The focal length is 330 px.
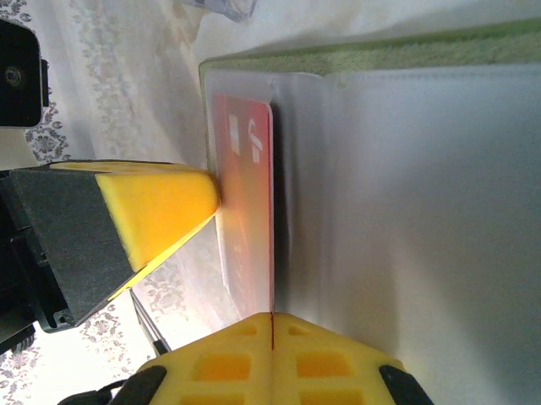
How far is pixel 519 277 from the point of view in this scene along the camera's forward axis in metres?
0.050

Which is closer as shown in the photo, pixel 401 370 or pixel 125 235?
pixel 401 370

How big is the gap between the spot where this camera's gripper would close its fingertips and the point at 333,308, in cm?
1.8

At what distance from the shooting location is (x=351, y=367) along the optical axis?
0.216 feet

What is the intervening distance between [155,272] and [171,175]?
260mm

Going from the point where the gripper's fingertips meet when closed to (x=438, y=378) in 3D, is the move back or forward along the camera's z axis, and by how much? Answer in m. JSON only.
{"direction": "back", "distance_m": 0.025}

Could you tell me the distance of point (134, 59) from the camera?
210 mm

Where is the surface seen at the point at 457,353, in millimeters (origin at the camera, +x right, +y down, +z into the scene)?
(36, 28, 63)

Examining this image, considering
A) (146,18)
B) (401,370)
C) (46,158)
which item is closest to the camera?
(401,370)

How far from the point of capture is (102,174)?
4.13 inches

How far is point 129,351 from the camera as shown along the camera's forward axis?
26.24 inches

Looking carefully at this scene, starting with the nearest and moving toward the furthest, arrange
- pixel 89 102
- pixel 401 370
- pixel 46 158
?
pixel 401 370
pixel 89 102
pixel 46 158

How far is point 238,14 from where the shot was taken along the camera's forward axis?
97 mm

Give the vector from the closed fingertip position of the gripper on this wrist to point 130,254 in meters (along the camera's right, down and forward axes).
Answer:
(-0.046, -0.019, 0.015)

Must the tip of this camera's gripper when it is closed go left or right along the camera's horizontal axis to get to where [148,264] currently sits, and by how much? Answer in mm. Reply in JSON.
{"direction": "left", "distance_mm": 42}

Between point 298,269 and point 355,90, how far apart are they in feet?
0.188

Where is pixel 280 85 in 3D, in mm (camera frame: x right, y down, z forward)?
(3, -32, 88)

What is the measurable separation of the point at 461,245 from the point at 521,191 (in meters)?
0.014

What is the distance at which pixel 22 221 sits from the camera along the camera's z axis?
12.1 cm

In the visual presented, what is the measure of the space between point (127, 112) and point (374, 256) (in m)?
0.253

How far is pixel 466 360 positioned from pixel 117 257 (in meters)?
0.100

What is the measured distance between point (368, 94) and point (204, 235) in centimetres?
13.4

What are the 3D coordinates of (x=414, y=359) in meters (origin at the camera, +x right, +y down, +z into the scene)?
(0.032, 0.034, 0.073)

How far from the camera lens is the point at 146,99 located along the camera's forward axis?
0.210m

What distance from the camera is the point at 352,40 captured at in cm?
6.8

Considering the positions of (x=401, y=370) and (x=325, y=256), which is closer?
(x=401, y=370)

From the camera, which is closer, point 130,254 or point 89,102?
point 130,254
